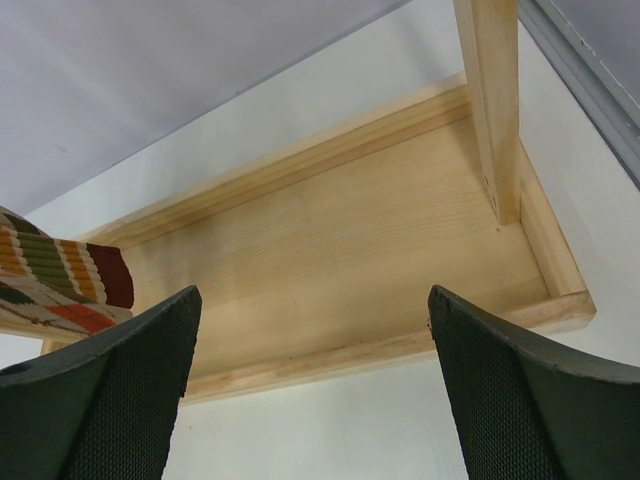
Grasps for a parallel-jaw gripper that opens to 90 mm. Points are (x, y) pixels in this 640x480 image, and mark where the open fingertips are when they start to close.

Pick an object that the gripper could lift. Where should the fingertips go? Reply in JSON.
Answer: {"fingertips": [[306, 349], [310, 394]]}

